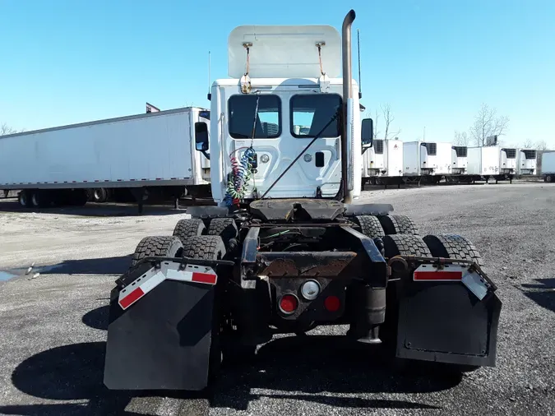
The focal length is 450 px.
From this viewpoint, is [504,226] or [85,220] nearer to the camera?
[504,226]

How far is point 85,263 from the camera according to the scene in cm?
895

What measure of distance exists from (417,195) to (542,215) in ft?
36.6

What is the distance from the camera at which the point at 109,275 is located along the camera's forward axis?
7652mm

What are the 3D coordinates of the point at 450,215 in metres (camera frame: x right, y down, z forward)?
(5.68, 0.26, 14.67)

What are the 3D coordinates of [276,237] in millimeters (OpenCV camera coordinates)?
(-8, 286, 4387)

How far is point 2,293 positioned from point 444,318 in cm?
647

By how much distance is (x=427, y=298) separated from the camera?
3.06 m

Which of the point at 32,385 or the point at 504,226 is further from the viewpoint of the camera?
the point at 504,226

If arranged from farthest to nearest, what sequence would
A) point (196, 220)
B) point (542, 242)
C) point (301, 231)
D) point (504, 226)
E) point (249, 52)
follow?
1. point (504, 226)
2. point (542, 242)
3. point (249, 52)
4. point (196, 220)
5. point (301, 231)

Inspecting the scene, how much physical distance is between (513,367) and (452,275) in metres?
1.30

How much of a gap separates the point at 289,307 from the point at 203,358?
2.15ft

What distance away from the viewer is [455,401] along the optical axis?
3143 mm

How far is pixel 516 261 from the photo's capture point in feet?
24.9

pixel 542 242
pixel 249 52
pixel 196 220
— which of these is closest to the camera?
pixel 196 220

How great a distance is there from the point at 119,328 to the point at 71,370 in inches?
49.5

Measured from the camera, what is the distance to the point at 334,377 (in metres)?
3.56

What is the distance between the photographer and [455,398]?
10.5 ft

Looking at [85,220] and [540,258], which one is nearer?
[540,258]

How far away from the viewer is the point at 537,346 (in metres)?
4.04

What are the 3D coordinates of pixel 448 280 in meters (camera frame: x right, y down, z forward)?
(1.15, 0.49, 3.01)

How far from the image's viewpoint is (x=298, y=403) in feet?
10.4

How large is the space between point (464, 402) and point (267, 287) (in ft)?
5.31
